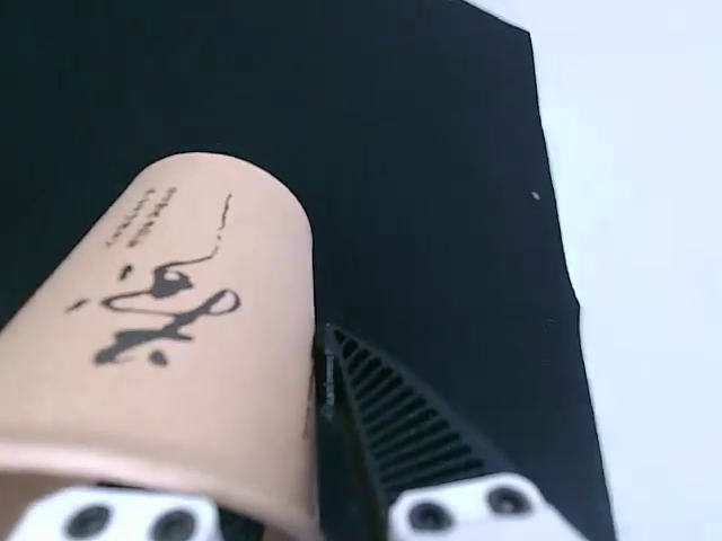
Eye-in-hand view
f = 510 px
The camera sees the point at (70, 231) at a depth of 22.4cm.
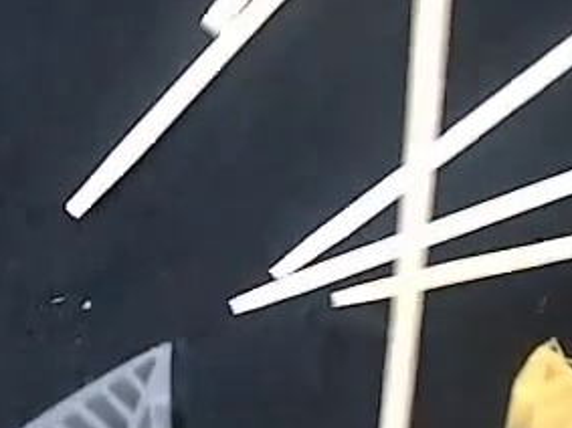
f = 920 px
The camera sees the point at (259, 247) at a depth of 22.4cm.
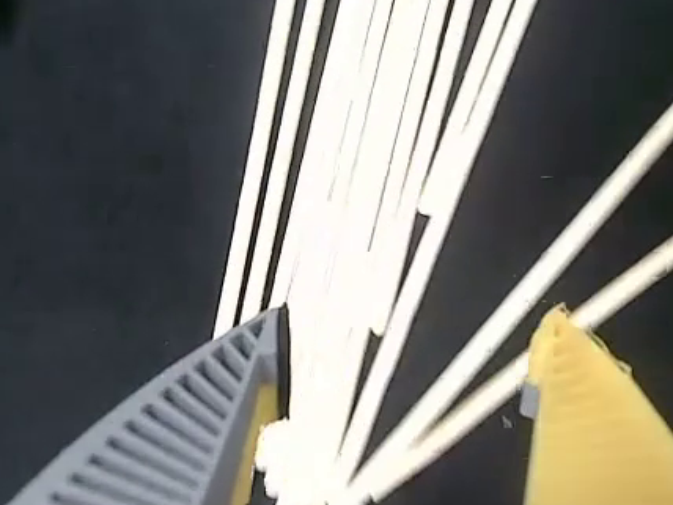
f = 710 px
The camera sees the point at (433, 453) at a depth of 23.6cm.
